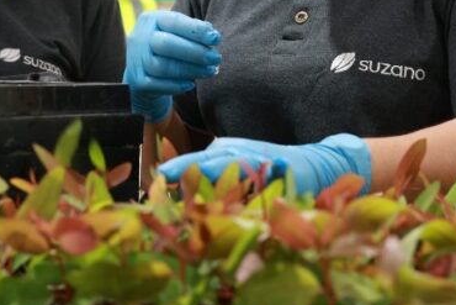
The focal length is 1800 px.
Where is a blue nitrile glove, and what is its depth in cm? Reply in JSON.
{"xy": [282, 161], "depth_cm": 136.8}
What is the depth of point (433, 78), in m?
1.626
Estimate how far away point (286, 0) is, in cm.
174.0
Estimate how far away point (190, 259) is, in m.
1.149
